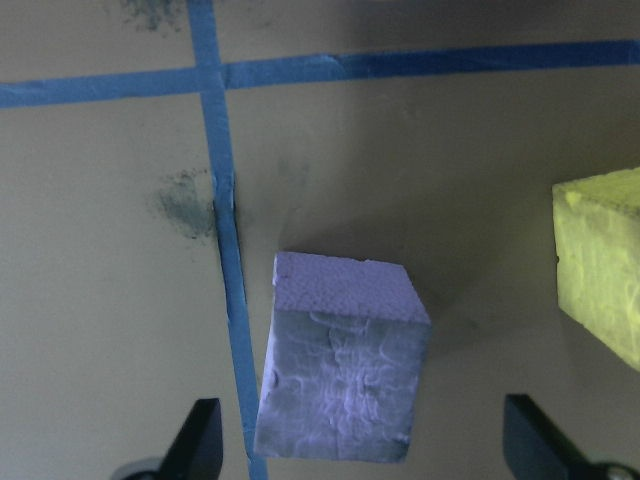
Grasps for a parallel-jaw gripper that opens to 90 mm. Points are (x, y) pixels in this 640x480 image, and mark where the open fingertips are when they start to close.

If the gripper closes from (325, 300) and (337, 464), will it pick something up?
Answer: No

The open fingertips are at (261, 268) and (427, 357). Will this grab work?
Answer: Yes

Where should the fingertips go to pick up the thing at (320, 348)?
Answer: [[241, 339], [429, 353]]

